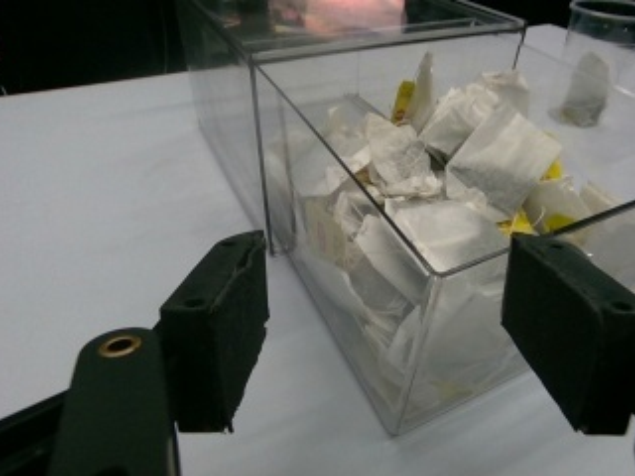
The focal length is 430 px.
In the depth comparison of pixel (578,110) and pixel (46,30), the closer one is pixel (578,110).
The camera is separated from pixel (114,278) by 24.1 cm.
In the depth comparison of pixel (48,244) and pixel (578,233), the closer one is pixel (578,233).
The range offset of pixel (24,286) beyond pixel (540,357) is 15.9 cm.
Pixel (578,110) lies at a distance from pixel (24,286) of about 30.4 cm.
Pixel (114,278) lies at a distance from pixel (540,357) of about 22.3 cm.
